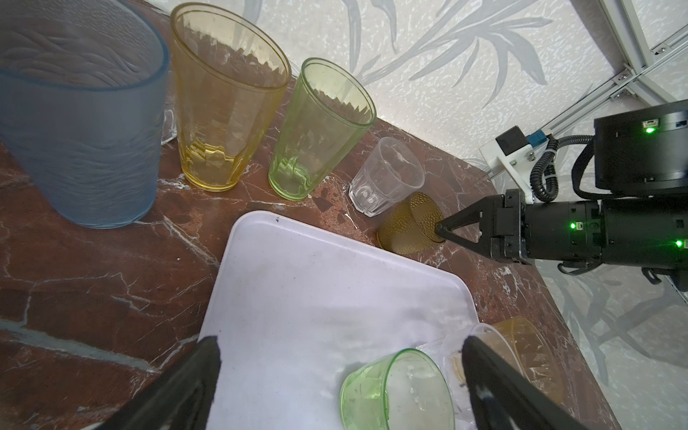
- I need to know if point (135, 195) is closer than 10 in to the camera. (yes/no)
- Yes
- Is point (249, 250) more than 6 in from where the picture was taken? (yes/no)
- Yes
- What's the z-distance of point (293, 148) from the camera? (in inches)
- 9.8 in
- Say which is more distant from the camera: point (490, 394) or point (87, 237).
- Point (87, 237)
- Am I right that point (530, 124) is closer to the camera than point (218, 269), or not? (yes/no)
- No
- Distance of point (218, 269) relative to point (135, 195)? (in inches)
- 3.4 in
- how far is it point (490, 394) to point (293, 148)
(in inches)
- 9.0 in
